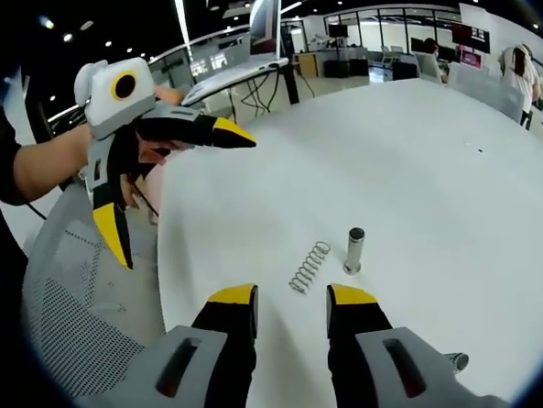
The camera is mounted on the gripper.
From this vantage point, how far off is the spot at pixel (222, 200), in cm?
28.2 cm, roughly.
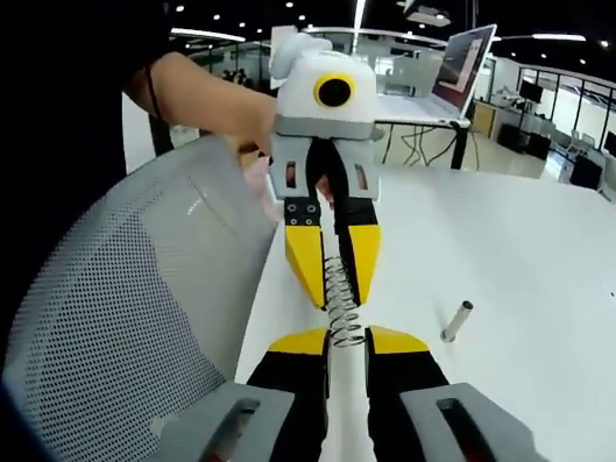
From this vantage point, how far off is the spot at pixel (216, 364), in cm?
21.4 cm, roughly.
